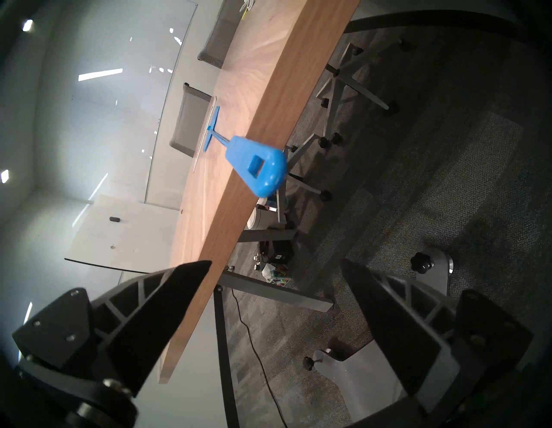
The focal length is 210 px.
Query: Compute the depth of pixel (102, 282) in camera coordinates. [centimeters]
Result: Close to 202.8 centimeters.
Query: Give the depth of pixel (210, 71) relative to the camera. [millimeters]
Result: I'd say 2412 millimeters.
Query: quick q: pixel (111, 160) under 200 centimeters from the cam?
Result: No
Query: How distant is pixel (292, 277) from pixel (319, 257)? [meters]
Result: About 0.298 meters apart.
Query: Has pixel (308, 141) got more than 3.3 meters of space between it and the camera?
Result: No
